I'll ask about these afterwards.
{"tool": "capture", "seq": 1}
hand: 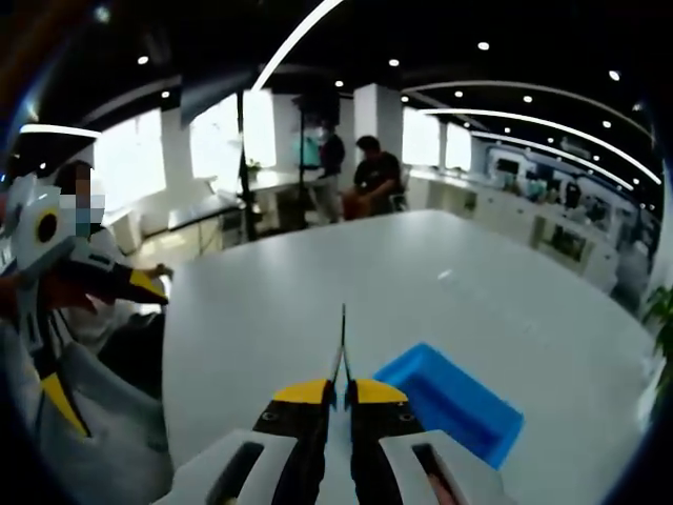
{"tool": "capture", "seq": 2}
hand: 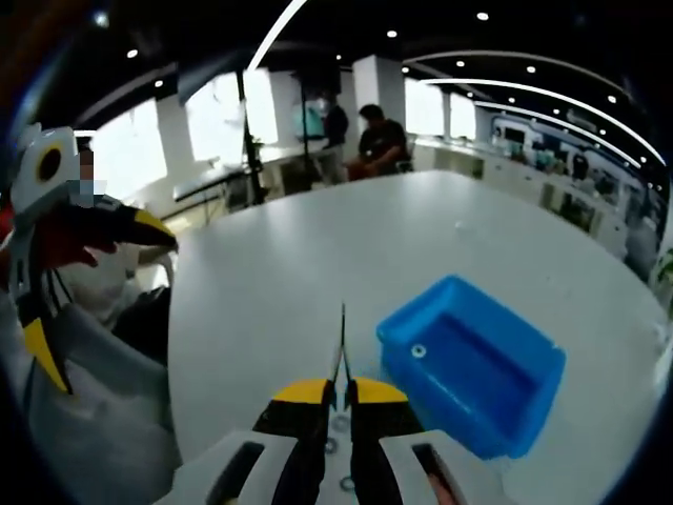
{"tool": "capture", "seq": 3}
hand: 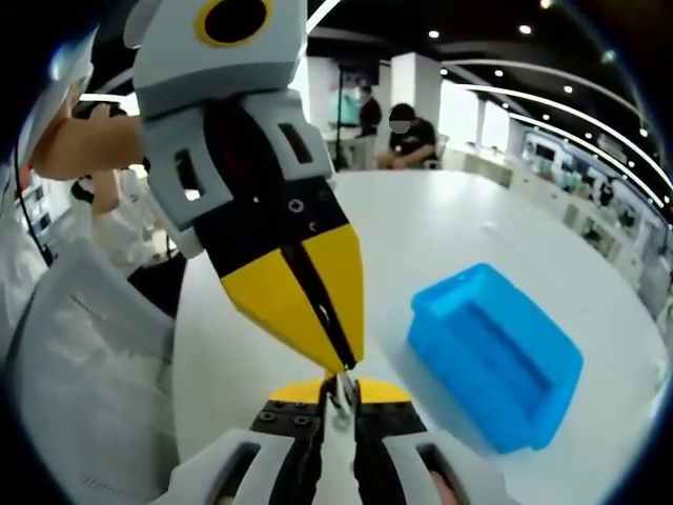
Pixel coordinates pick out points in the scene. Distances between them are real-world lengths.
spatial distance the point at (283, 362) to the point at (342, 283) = 0.136 metres
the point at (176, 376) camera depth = 0.153 metres
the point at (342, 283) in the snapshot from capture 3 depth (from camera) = 0.081 metres
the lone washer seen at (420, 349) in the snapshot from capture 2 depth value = 0.212 metres
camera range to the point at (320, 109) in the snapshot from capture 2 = 1.542 metres
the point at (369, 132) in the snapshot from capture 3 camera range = 1.992 metres
